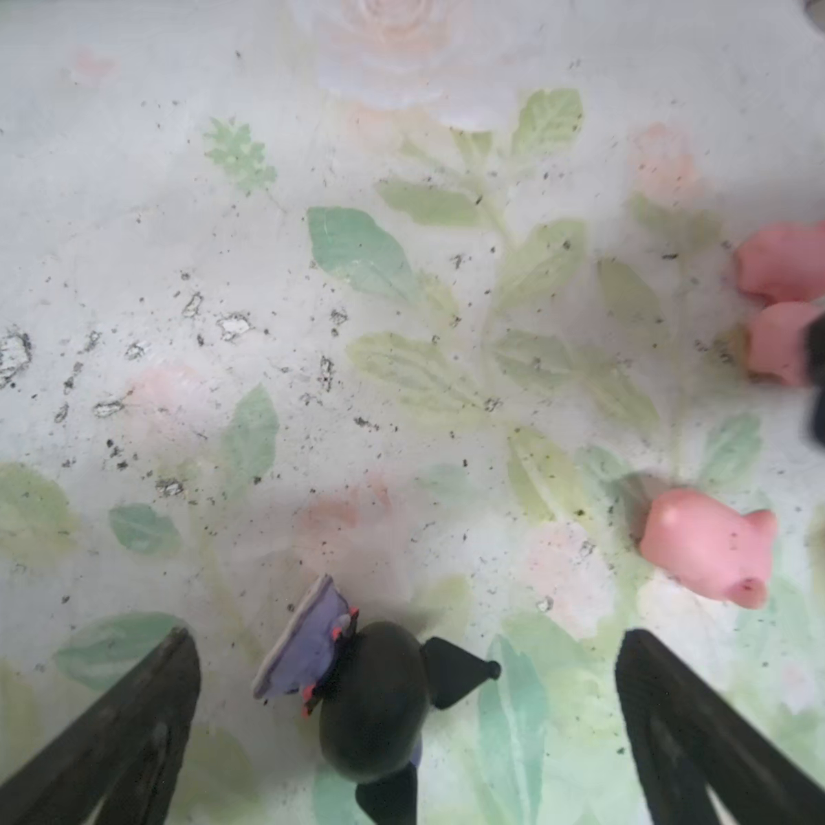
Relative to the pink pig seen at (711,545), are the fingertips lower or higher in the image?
In the image, the fingertips appear lower than the pink pig seen at (711,545).
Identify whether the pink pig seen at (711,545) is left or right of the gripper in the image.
Easy: right.
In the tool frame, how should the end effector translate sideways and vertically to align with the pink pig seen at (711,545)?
Move the gripper 10.3 cm right and 2.5 cm down.
